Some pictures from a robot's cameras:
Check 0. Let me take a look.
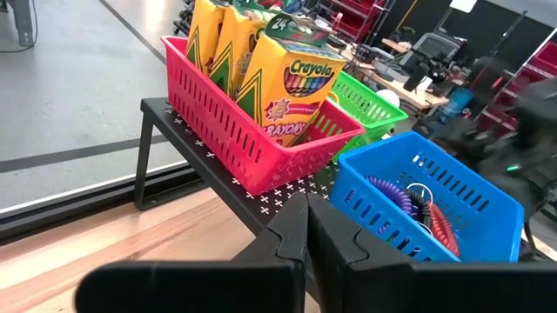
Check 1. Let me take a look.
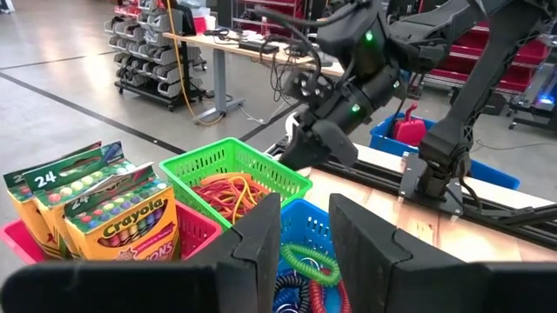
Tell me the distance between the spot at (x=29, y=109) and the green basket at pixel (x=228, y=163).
3319mm
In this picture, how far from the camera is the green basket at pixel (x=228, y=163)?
385mm
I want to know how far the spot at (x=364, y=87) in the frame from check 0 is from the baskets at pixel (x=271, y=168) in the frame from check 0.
223mm
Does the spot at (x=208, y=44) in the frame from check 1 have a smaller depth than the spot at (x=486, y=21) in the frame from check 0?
yes
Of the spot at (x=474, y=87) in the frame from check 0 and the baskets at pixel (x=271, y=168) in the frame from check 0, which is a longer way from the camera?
the spot at (x=474, y=87) in the frame from check 0
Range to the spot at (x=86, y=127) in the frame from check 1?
2467mm
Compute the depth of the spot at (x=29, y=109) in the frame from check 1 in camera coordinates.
2681mm
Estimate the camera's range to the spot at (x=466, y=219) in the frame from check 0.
261mm
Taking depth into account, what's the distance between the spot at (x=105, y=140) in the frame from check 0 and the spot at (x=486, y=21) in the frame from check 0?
4293mm
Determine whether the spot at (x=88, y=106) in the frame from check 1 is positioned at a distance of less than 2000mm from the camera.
no
